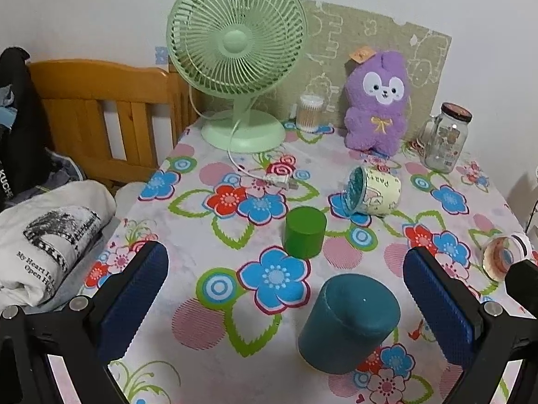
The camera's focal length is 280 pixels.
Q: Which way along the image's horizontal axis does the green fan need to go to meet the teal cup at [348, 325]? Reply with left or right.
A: Right
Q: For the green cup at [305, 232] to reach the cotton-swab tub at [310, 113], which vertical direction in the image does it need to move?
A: Up
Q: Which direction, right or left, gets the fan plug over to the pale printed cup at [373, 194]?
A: Right
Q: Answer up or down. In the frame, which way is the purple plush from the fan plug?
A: Up
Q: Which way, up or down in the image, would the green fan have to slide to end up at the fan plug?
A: Down
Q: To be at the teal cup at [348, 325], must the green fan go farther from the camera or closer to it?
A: Closer
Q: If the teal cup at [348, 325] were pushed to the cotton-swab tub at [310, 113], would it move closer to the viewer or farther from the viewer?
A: Farther
